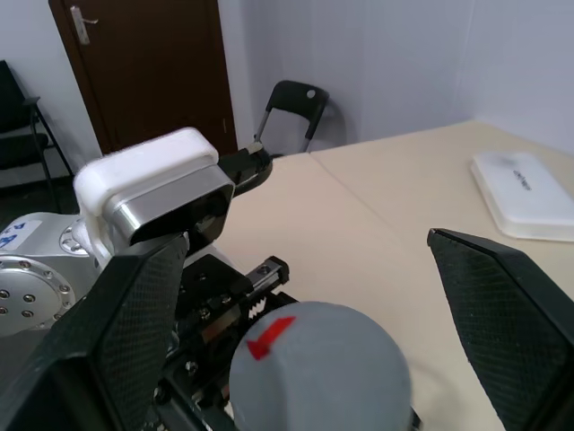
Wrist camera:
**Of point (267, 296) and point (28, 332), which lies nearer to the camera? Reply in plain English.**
point (267, 296)

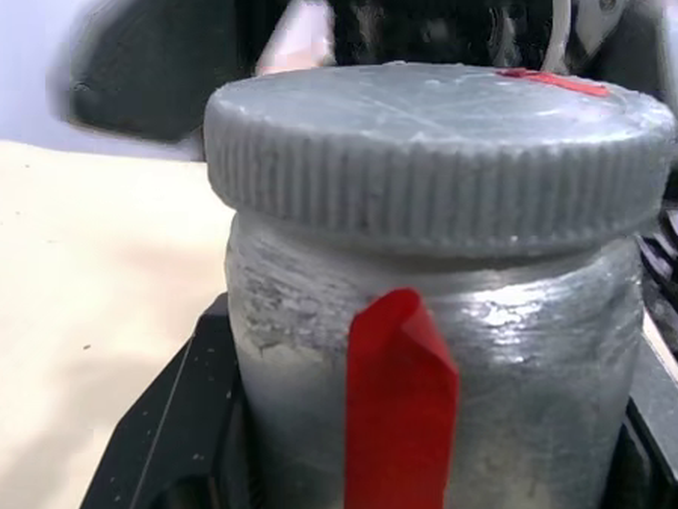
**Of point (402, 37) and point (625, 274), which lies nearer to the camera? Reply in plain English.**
point (625, 274)

